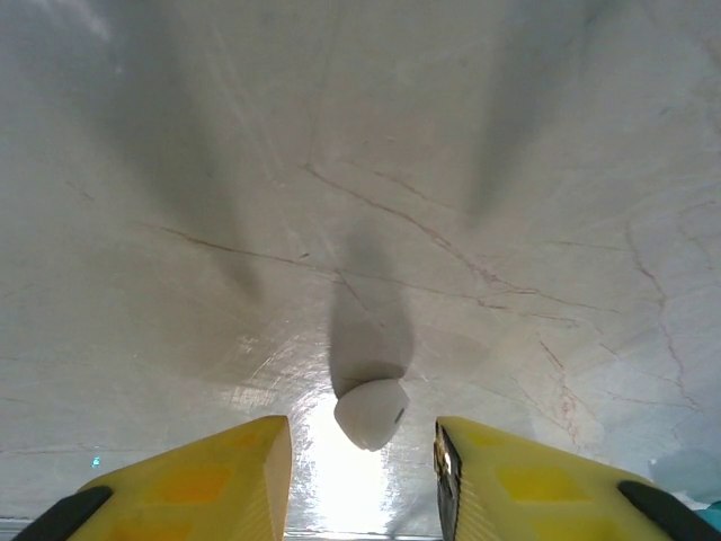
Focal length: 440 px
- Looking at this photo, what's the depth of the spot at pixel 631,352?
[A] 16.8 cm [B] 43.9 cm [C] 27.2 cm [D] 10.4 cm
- D
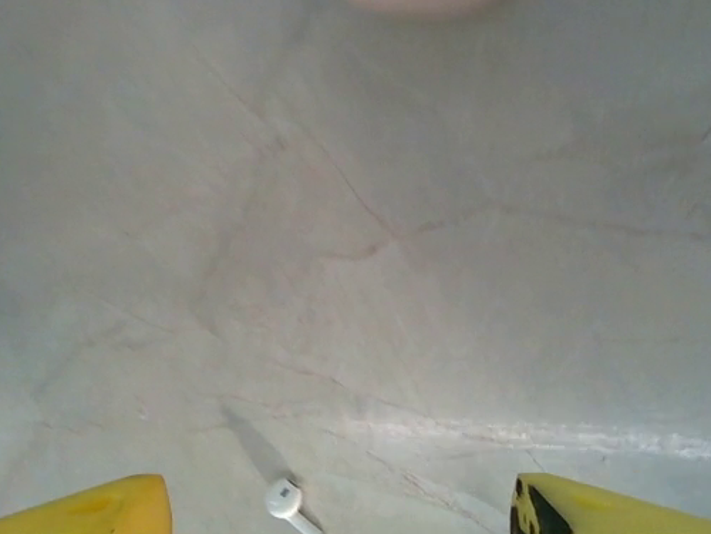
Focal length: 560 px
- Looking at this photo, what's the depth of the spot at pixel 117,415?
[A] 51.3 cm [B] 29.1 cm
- B
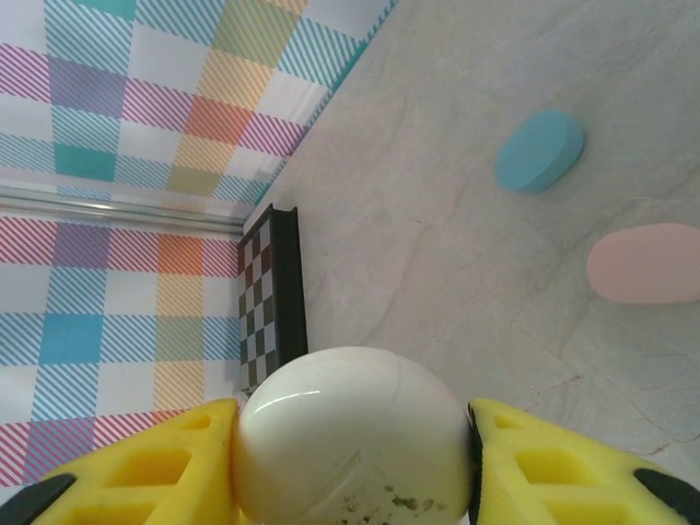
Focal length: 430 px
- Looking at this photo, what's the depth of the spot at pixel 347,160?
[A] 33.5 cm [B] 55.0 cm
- B
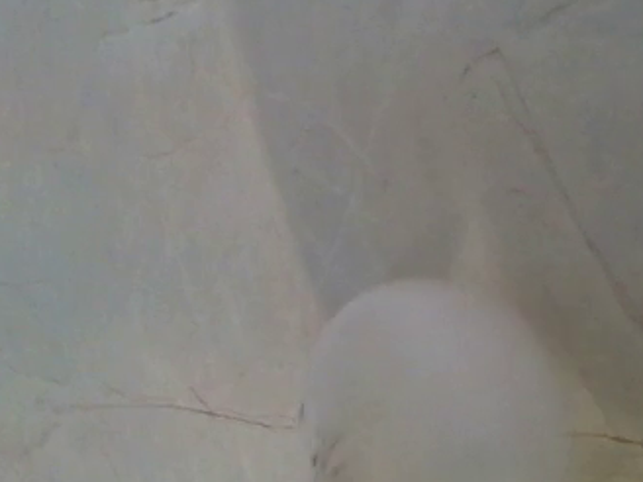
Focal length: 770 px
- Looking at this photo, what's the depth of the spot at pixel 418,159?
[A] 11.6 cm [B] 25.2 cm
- A
